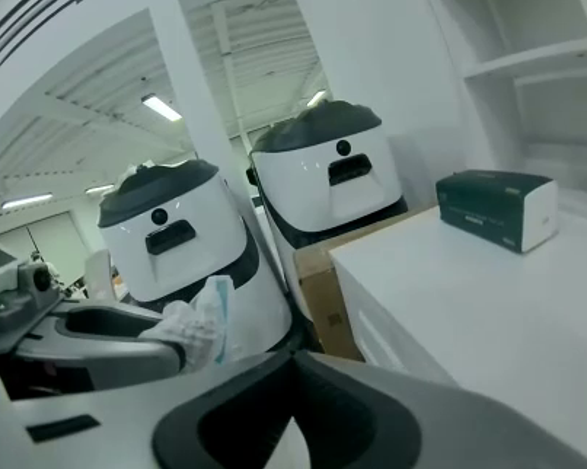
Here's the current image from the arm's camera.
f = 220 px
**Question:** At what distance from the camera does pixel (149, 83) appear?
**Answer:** 224.3 centimeters.

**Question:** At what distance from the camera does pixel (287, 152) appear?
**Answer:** 71.3 centimeters.

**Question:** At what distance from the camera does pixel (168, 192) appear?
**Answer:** 66.2 centimeters.

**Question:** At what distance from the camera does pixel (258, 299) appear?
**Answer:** 85.5 centimeters.

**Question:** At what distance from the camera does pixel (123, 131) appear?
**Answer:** 291.8 centimeters.

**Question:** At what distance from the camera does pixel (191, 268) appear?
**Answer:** 72.8 centimeters.

